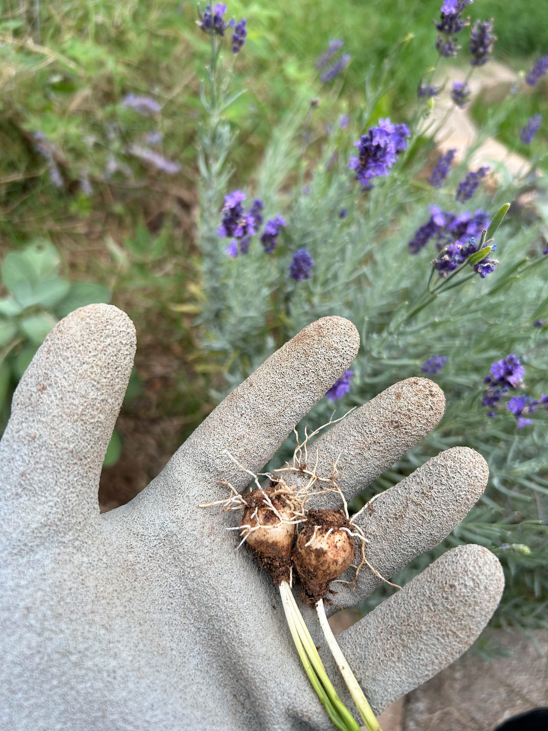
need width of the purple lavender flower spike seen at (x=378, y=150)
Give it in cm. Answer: Just about 2.2 cm.
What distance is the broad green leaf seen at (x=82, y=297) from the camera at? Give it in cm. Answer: Maybe 41.2 cm.
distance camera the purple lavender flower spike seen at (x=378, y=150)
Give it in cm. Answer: The depth is 34.1 cm.
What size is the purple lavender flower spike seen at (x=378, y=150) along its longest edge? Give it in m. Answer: It's about 0.036 m long.
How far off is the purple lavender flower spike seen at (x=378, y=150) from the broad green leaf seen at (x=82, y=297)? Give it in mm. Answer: Estimated: 201 mm.
